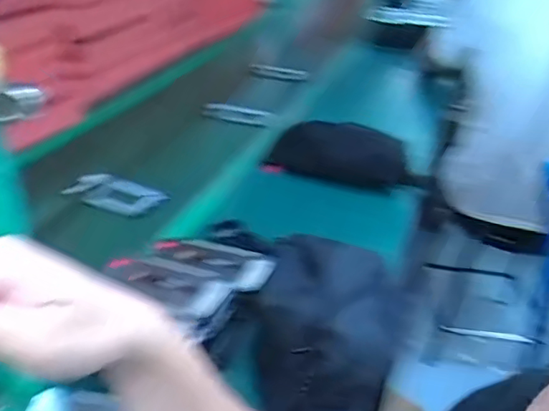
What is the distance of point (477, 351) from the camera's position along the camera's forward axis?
1.702 meters

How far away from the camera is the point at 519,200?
146.1 cm

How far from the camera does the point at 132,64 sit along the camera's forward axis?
1786 mm

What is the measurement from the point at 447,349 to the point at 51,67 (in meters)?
1.342

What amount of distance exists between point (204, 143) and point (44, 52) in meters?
0.388

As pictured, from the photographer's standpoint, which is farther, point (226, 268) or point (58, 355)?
point (226, 268)

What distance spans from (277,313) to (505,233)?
1077mm

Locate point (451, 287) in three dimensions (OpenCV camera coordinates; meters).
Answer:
(0.628, 0.292, 2.039)

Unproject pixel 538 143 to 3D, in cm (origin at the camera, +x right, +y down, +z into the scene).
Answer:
(64.3, -15.1, 139.7)

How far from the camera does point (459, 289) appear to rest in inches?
80.41

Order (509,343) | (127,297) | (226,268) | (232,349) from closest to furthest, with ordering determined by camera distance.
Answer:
(127,297), (232,349), (226,268), (509,343)

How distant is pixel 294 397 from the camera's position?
0.569 meters

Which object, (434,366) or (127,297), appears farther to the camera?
(434,366)

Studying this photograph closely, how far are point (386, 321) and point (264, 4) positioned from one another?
2158mm

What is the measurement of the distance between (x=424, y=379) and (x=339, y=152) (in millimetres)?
889

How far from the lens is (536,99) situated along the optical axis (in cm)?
147.3

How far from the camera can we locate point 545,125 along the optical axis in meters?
1.397

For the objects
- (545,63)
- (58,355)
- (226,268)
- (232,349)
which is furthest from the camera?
(545,63)

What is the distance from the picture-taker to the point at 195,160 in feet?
4.342

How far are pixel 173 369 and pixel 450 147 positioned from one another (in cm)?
132.7

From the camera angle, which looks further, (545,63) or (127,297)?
(545,63)

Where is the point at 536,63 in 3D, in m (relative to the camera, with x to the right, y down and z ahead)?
(0.664, -0.361, 1.454)

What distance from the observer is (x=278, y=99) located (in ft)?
5.548
